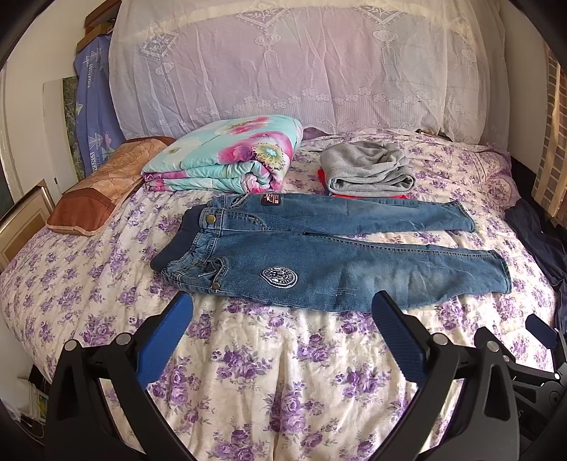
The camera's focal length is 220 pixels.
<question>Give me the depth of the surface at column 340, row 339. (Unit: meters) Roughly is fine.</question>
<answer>Around 0.25 m.</answer>
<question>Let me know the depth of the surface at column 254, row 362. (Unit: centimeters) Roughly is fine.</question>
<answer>The camera is 22 cm from the surface at column 254, row 362.</answer>
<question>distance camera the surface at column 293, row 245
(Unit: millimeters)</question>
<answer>That's 370 mm.</answer>
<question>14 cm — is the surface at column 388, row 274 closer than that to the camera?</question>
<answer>no</answer>
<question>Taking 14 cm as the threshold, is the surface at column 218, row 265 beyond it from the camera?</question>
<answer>yes</answer>
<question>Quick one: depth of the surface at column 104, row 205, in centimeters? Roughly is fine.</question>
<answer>46 cm or so.</answer>
